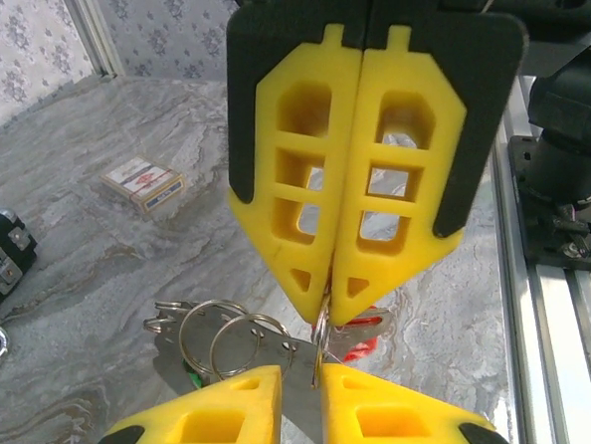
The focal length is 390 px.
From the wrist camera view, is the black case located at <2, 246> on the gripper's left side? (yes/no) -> Yes.
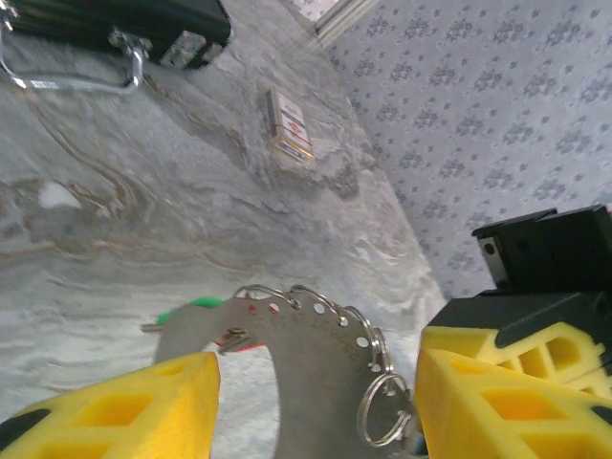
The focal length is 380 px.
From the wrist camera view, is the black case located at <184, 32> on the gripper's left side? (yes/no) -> Yes.
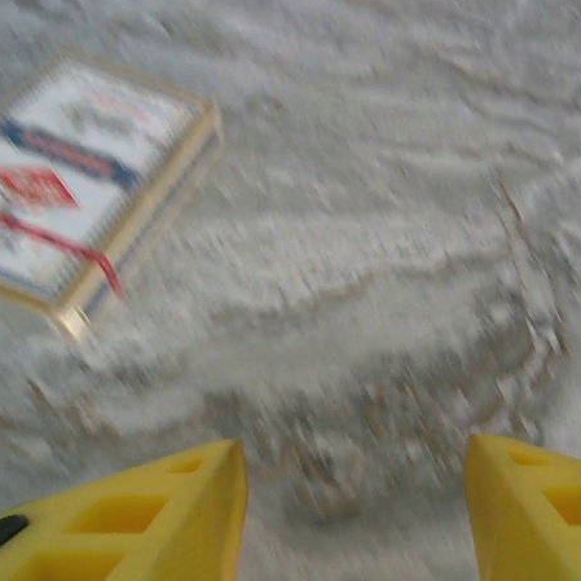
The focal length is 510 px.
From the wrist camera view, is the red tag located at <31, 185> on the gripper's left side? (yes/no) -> Yes.
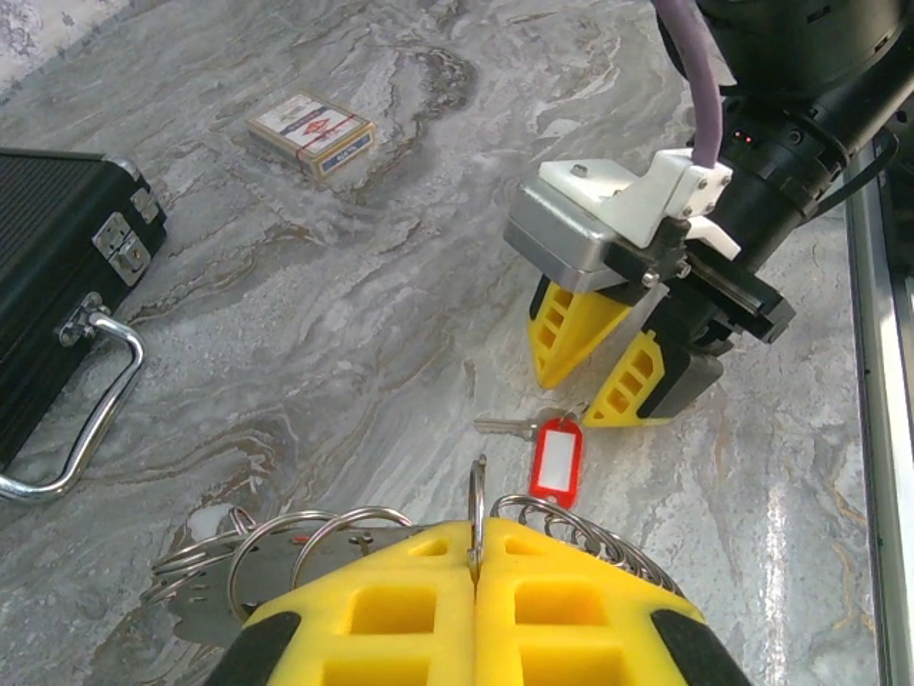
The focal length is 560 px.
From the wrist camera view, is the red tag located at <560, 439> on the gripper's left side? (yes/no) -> No.
